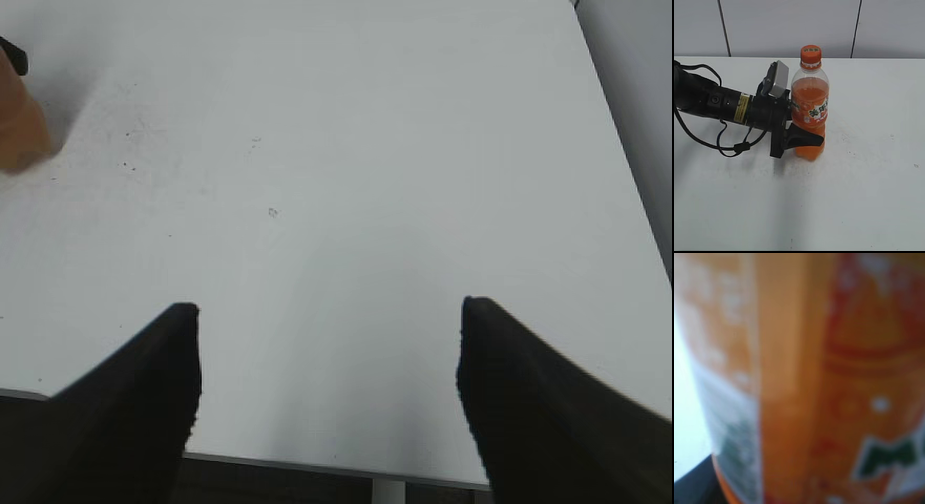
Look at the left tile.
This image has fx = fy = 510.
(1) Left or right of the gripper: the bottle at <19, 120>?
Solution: left
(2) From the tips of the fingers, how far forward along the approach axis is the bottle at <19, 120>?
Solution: 28.1 centimeters
